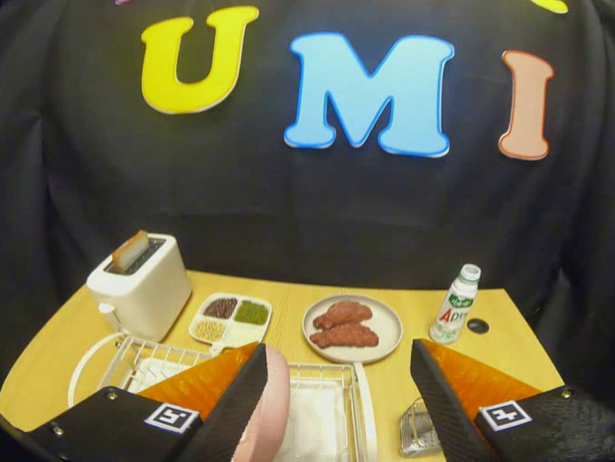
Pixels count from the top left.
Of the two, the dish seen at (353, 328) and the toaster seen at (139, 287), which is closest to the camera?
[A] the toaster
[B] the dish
[A] the toaster
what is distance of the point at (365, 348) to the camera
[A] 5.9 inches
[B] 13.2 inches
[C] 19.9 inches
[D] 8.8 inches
[C] 19.9 inches
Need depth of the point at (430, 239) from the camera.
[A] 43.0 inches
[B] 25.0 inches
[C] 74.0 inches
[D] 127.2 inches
[B] 25.0 inches
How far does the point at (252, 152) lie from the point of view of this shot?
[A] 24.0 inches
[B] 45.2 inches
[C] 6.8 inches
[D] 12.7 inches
[A] 24.0 inches
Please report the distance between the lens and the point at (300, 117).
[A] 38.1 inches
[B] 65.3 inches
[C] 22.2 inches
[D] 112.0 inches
[C] 22.2 inches
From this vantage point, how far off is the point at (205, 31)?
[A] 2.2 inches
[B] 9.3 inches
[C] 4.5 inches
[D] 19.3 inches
[D] 19.3 inches
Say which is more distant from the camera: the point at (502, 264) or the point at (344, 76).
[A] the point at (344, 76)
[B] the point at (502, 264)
[B] the point at (502, 264)
